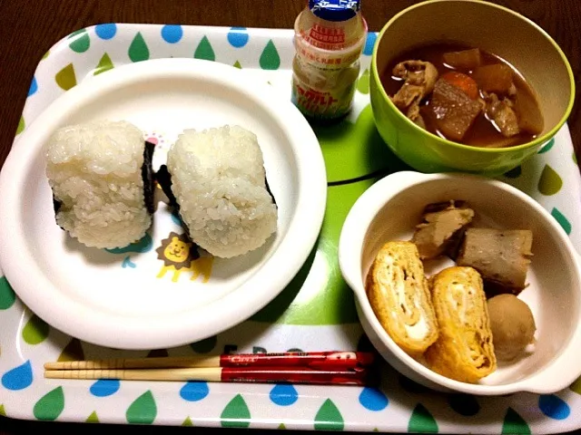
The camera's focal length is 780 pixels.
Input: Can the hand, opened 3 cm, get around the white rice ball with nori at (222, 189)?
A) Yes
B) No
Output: B
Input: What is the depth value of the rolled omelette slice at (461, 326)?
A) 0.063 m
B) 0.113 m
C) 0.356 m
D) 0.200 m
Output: C
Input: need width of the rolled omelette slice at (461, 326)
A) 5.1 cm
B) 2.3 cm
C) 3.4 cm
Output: B
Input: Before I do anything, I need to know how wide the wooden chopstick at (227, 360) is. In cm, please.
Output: 0.5 cm.
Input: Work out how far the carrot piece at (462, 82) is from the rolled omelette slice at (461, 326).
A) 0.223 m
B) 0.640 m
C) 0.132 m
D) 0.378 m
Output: C
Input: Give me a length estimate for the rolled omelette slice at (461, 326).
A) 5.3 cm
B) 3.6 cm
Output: A
